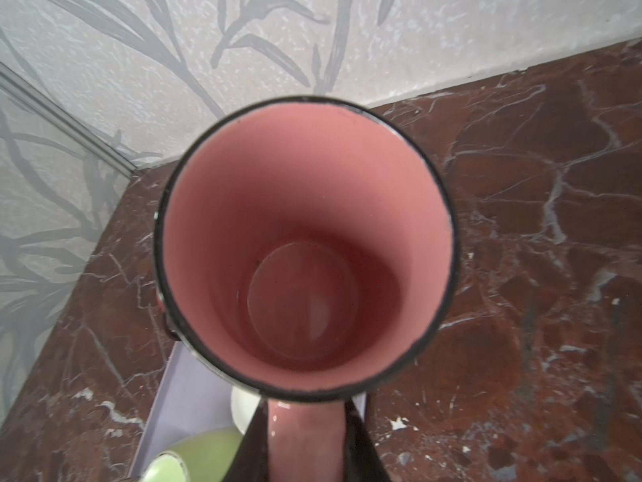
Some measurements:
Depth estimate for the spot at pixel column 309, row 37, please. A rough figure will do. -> Approximately 0.40 metres.
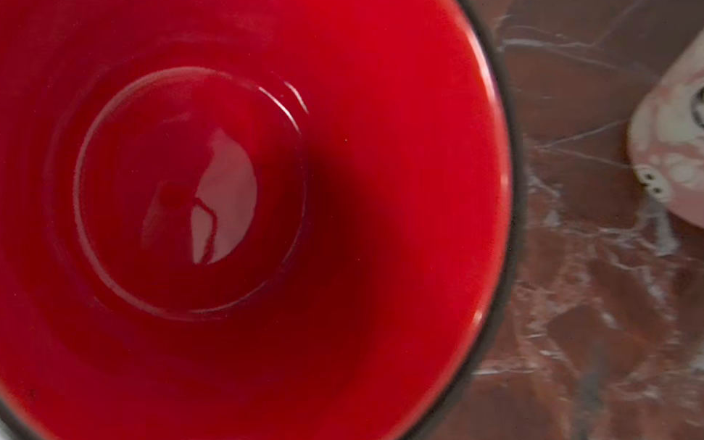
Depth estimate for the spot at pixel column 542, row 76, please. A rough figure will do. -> Approximately 0.33 metres.
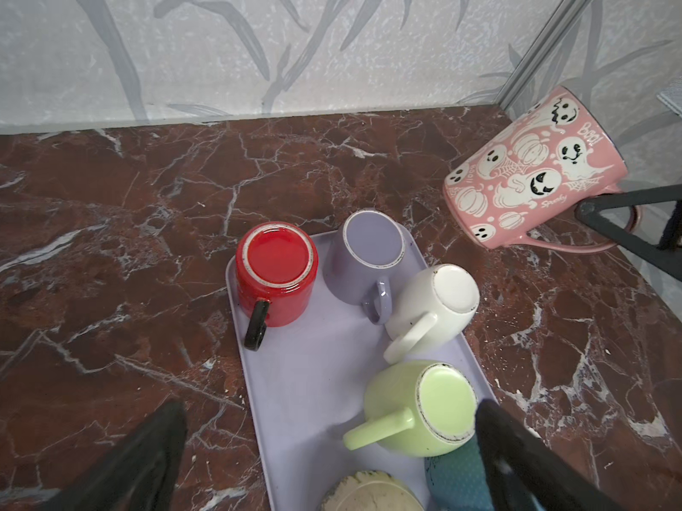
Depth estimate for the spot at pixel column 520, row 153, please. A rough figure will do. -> Approximately 0.24 metres.
